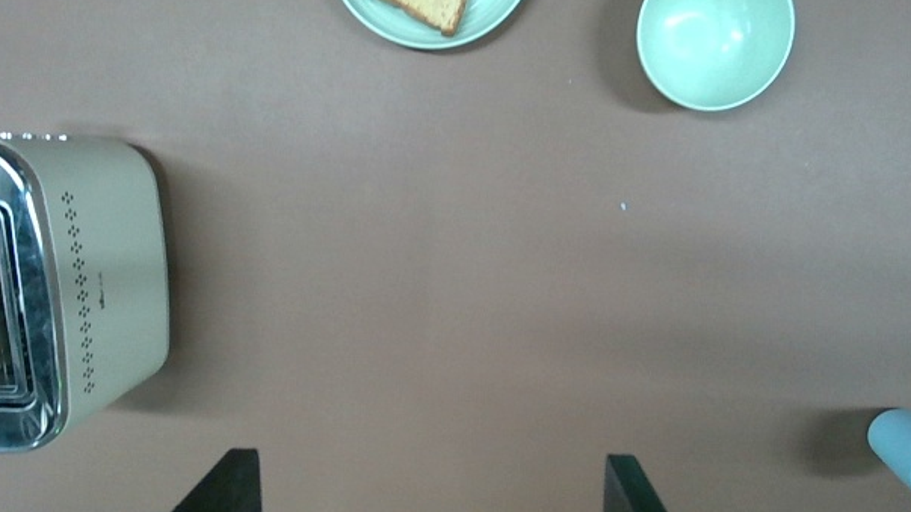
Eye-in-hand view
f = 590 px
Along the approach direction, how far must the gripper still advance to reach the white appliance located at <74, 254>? The white appliance located at <74, 254> is 12 in ahead.
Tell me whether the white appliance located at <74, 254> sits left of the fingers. Yes
